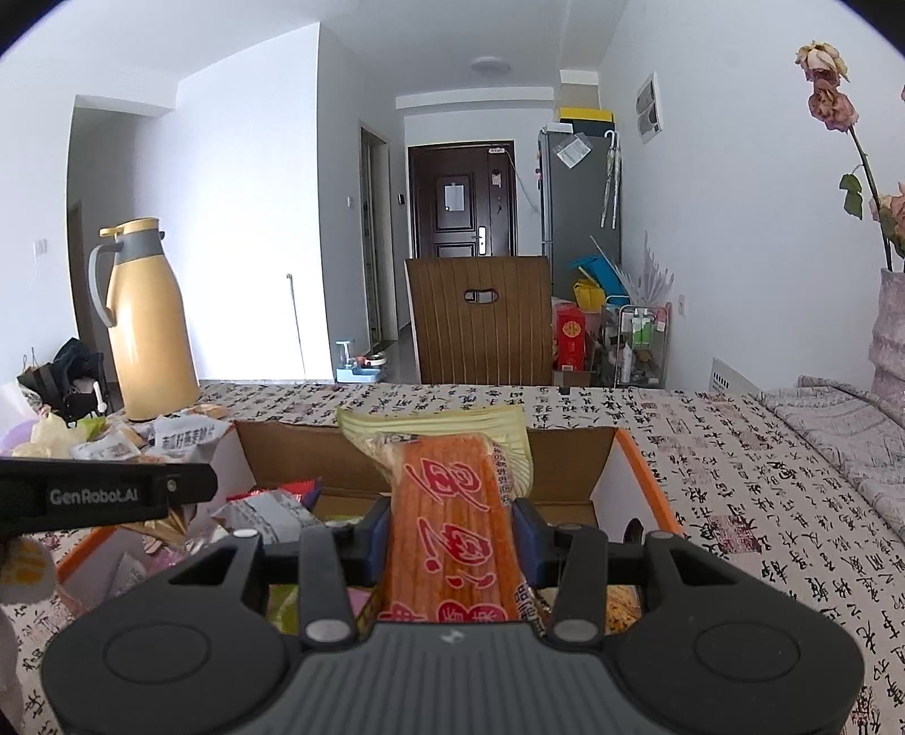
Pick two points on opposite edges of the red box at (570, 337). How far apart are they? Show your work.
Physical span: about 30.8 cm
Opposite edges: (570, 303), (571, 370)
Apparent span = sqrt((571 - 570)^2 + (370 - 303)^2) = 67 px
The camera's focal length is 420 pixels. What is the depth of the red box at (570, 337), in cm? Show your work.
Distance = focal length * physical span / apparent span = 420 * 30.8 / 67 = 193.1 cm
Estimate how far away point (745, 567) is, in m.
0.23
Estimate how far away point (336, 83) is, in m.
2.31
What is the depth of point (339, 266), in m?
2.83
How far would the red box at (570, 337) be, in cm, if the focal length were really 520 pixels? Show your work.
Distance = focal length * physical span / apparent span = 520 * 30.8 / 67 = 239.0 cm
